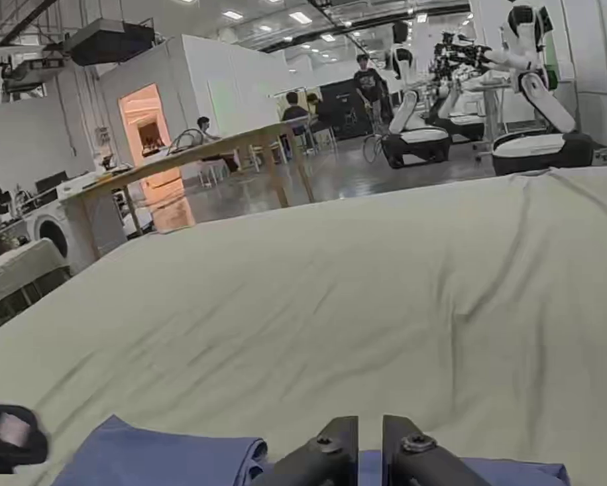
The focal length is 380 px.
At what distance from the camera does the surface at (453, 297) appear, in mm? 454 millimetres
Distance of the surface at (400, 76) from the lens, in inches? 136.3 inches
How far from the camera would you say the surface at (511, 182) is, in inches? 35.7 inches
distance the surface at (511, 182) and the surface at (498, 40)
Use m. 5.155 metres
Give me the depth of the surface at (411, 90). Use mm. 3482 millimetres
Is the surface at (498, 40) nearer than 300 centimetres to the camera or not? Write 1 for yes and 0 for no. 0
